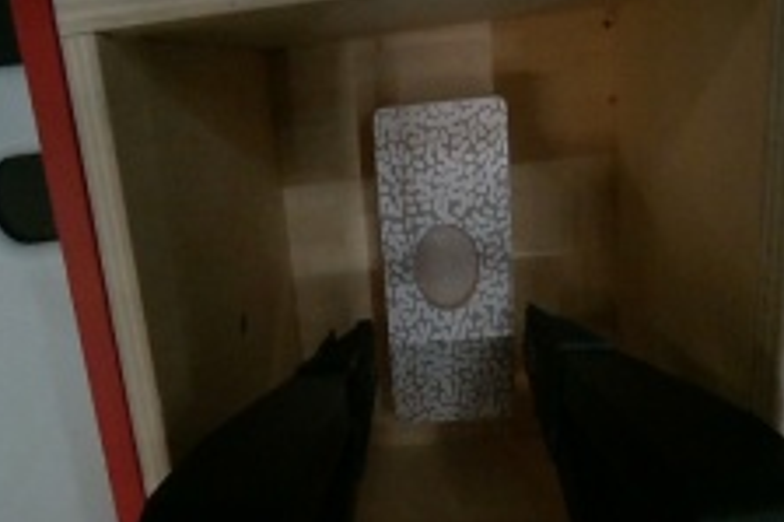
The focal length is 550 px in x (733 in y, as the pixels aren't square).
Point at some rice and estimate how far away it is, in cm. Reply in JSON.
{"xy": [442, 215], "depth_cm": 15.1}
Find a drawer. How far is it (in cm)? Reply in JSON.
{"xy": [187, 75], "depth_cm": 11.5}
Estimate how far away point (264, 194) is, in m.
0.158
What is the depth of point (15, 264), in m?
0.184
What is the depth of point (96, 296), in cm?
9.3
